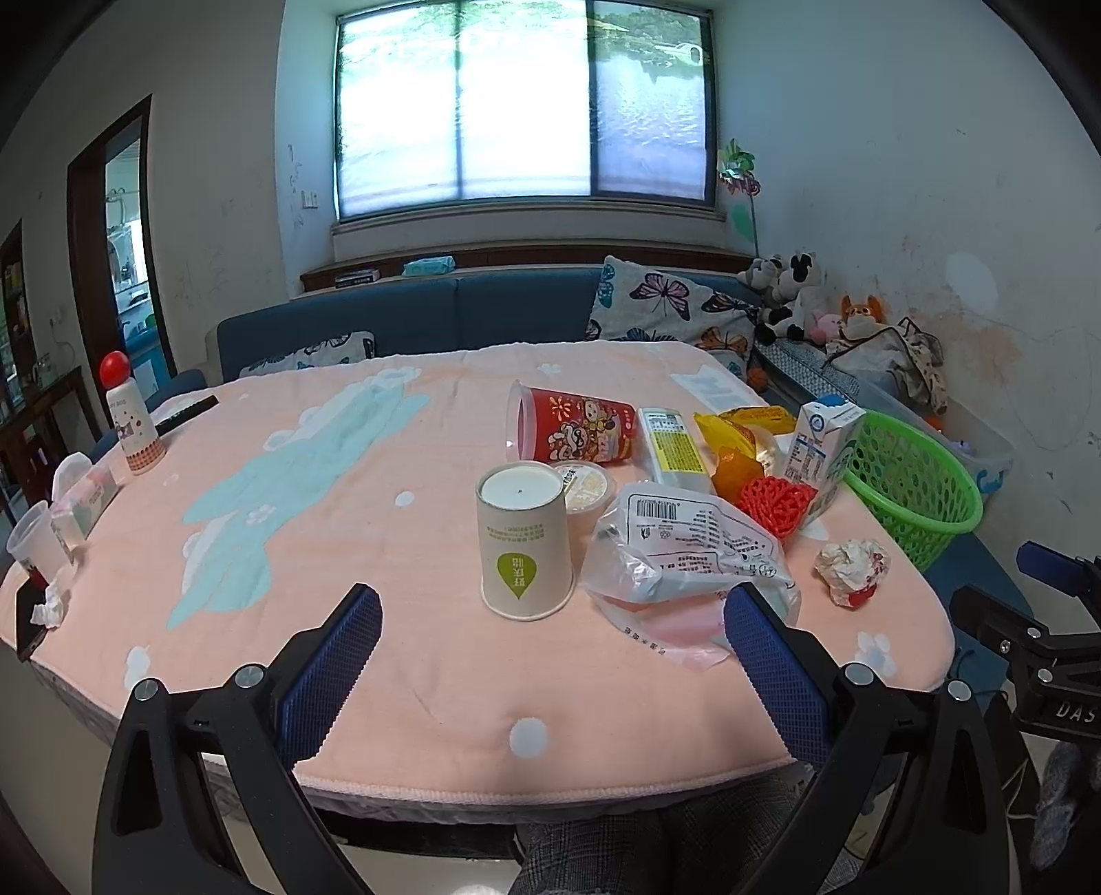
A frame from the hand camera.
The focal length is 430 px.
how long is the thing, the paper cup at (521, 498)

approx. 10.3cm

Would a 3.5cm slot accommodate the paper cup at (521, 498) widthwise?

no

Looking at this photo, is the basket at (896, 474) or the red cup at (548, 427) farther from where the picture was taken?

the basket

